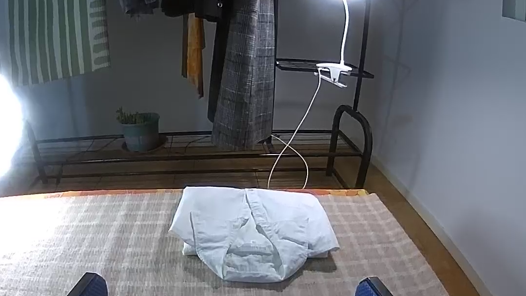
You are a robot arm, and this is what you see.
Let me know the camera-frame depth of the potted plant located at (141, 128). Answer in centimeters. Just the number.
105
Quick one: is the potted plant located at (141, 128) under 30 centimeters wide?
yes
